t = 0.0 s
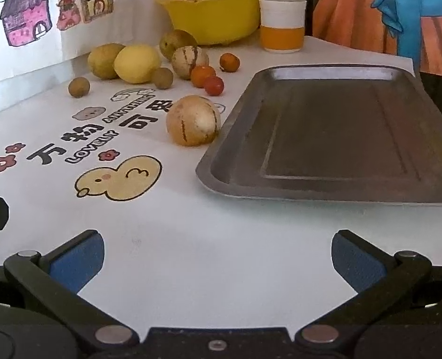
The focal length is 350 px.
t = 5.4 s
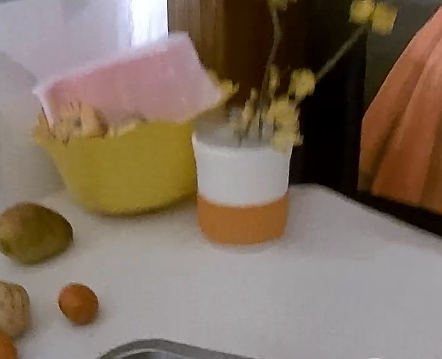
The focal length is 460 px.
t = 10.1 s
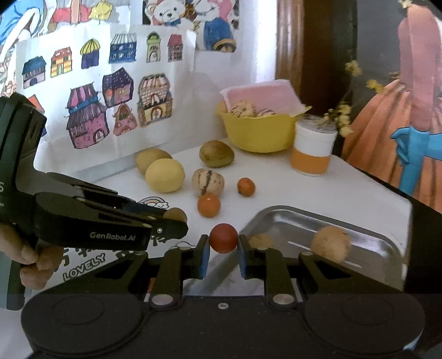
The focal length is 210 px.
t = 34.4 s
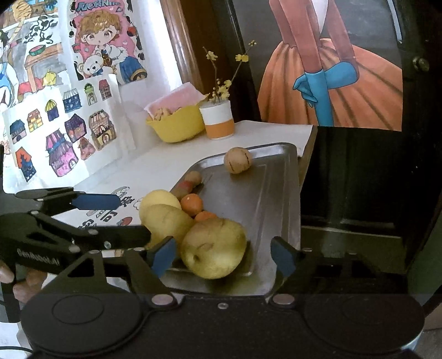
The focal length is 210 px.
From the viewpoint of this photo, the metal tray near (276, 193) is 26.3 cm away.
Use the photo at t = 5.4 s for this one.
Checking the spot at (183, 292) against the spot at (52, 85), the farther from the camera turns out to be the spot at (52, 85).
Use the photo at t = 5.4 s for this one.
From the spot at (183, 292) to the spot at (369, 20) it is 24.4 cm.
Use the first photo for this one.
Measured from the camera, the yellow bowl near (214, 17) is 55.9 cm away.
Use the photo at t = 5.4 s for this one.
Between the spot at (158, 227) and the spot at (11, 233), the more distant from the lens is the spot at (158, 227).
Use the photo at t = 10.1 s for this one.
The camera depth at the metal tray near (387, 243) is 19.4 cm.
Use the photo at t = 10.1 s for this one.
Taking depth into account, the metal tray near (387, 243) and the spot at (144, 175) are 41.1 cm apart.
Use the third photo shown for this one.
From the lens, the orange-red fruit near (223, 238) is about 13.8 cm away.
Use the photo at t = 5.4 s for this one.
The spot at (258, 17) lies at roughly 55.3 cm from the camera.
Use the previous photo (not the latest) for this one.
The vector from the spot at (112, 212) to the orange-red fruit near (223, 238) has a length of 8.1 cm.
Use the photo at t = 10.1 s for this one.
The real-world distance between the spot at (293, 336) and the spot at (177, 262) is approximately 5.6 cm.
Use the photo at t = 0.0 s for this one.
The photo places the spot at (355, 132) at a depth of 30.6 cm.
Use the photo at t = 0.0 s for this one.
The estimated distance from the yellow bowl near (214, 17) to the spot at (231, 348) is 59.0 cm.
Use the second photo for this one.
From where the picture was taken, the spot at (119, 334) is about 29.4 cm away.
